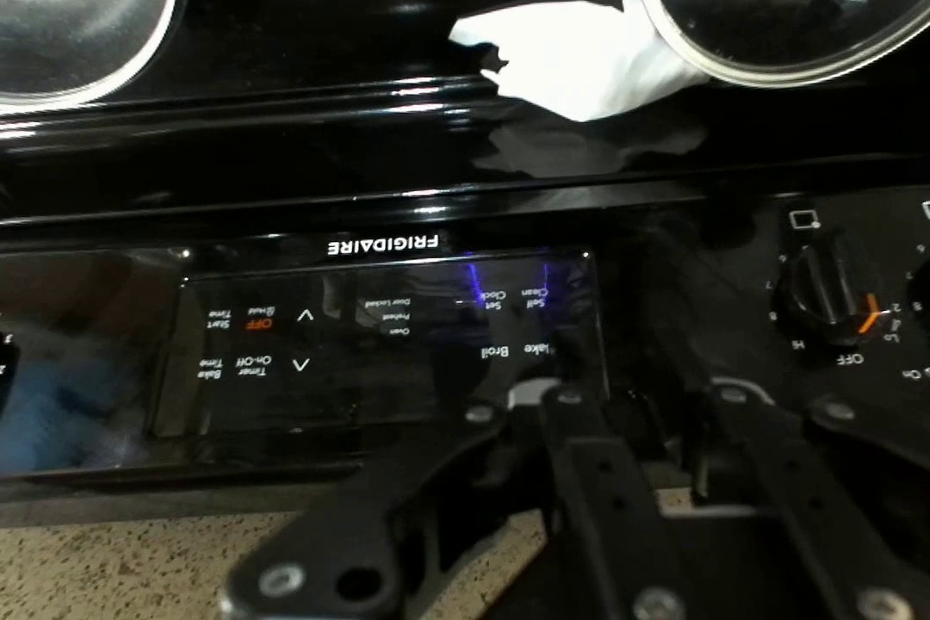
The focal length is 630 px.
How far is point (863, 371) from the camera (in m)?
0.310
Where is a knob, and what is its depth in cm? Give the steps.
Location: (830, 285)
Endpoints: (805, 246), (860, 341)
Size in the image = sqrt((860 - 805)^2 + (341 - 246)^2) = 110 px
Real size ≈ 5.4 cm
Depth = focal length * real size / size in the image = 630 * 5.4 / 110 = 30.9 cm
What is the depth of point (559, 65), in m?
0.441
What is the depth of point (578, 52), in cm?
43.5
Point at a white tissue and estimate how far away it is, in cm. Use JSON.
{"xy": [561, 65], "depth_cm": 44.1}
